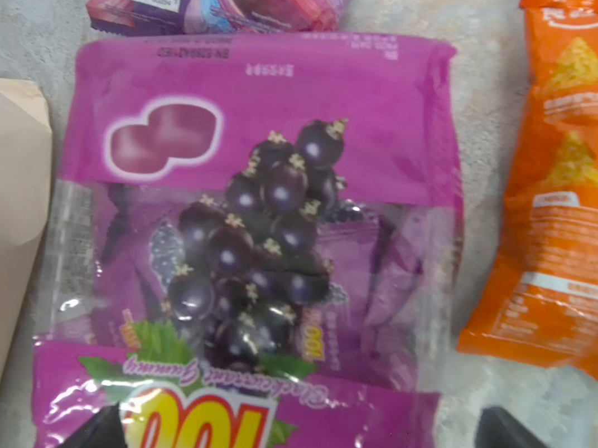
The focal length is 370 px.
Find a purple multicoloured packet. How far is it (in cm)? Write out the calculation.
Pixel: (242, 150)
Edges: (94, 265), (449, 303)
Size in the image = √((449 − 94)² + (303 − 265)²) = 357 px
Physical size ≈ 11.4 cm
Depth = focal length × physical size / size in the image = 370 × 11.4 / 357 = 11.8 cm
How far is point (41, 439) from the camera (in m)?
0.12
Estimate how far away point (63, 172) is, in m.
0.13
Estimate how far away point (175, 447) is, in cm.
11.8
